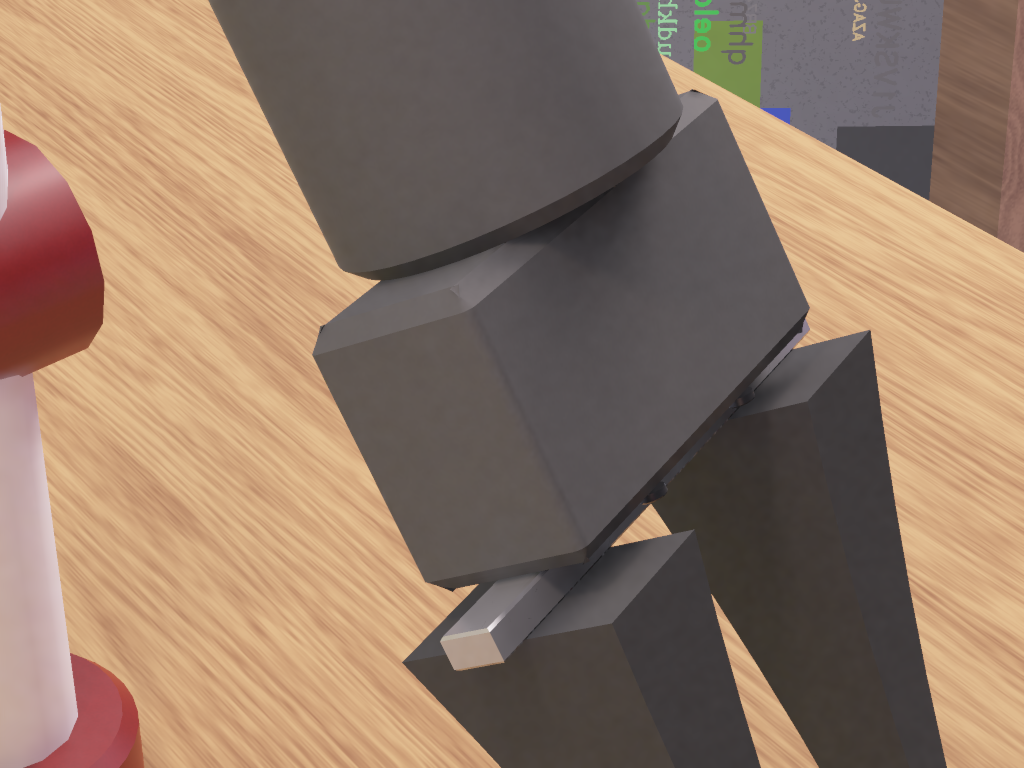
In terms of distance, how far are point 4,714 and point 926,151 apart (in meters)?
2.170

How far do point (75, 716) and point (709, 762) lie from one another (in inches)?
13.29

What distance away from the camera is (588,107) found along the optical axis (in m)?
0.387

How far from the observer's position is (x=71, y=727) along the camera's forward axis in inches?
27.51

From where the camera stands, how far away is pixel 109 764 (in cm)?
69.0

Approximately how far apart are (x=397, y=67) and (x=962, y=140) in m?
1.556

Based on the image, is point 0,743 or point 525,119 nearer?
point 525,119

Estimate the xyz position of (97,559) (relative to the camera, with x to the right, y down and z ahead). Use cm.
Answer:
(-13.3, 5.6, 82.9)

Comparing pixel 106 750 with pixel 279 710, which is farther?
pixel 279 710

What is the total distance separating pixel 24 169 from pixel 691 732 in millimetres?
292

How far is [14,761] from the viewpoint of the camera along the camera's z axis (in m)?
0.684

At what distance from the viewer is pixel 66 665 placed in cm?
69.1

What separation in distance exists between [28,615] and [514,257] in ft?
1.036

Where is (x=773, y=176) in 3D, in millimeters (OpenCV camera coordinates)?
(106, -84, 1053)

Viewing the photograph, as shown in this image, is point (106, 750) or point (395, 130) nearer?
point (395, 130)

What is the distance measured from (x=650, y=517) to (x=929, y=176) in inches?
77.65

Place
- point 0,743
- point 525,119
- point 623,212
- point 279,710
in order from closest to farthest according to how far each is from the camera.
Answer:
1. point 525,119
2. point 623,212
3. point 0,743
4. point 279,710

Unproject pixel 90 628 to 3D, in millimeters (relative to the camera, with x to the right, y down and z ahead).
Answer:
(-130, 75, 797)

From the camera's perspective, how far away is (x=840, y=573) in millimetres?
446

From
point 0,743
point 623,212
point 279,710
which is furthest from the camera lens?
point 279,710

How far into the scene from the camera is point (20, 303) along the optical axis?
61.8 centimetres

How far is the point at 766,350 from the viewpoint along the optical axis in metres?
0.435

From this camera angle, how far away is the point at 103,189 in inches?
41.47
